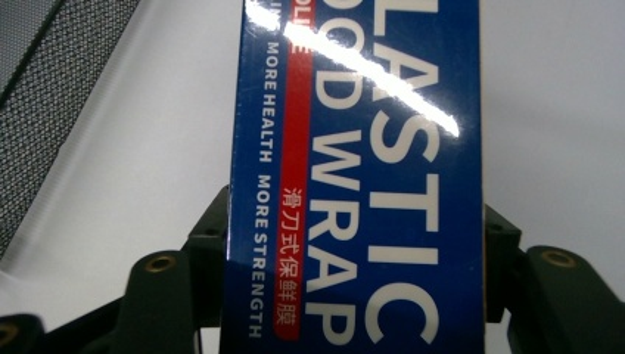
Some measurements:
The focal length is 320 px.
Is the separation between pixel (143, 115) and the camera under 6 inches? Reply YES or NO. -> NO.
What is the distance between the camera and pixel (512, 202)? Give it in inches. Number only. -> 7.4
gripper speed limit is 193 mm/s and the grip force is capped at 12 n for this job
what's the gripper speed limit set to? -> 193 mm/s
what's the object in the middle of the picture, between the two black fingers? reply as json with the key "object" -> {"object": "box of plastic food wrap"}
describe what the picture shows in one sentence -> a black gripper is around a shiny blue box of plastic food wrap with white lettering and a red stripe, over a white surface with a grey textured material at the upper left.
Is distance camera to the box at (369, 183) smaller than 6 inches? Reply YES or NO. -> YES.
